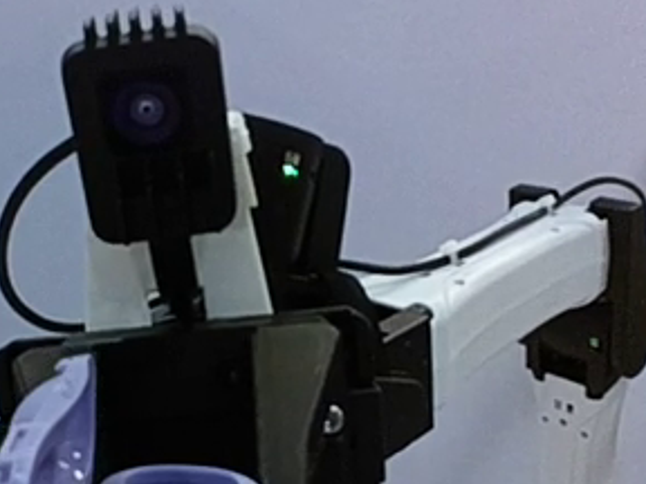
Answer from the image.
What's the range from the camera to the surface at (294,178)? Answer in a sentence. Answer: From where the picture was taken, the surface at (294,178) is about 26.9 cm away.
From this vantage point, how far off is the surface at (259,379)? Answer in a sentence. Answer: The distance between the lens and the surface at (259,379) is 16.2 cm.
Estimate depth: the surface at (557,292). Answer in a sentence. Answer: The distance between the lens and the surface at (557,292) is 42.1 cm.
Checking: how far is the surface at (434,54) from my camera right now? Answer in a sentence. Answer: The z-distance from the camera to the surface at (434,54) is 78.4 cm.
Looking at this photo, is the surface at (586,110) farther from the camera than the surface at (281,447)? Answer: Yes
Where along the depth axis is the surface at (584,346), counting from the camera? Answer in a sentence. Answer: The camera's distance to the surface at (584,346) comes out to 48.9 cm.
